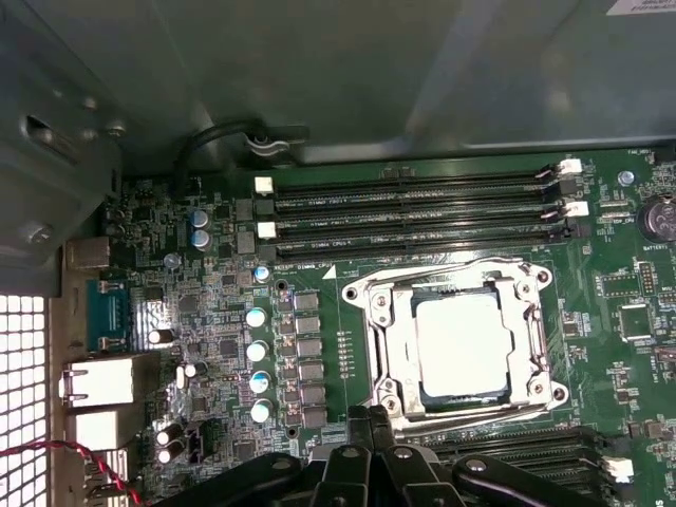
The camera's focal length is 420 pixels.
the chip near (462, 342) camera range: 18.8 centimeters.
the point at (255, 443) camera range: 18.6 centimeters.
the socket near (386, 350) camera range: 18.9 centimeters.
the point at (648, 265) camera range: 20.8 centimeters.
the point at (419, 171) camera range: 20.5 centimeters.
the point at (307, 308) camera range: 18.9 centimeters.
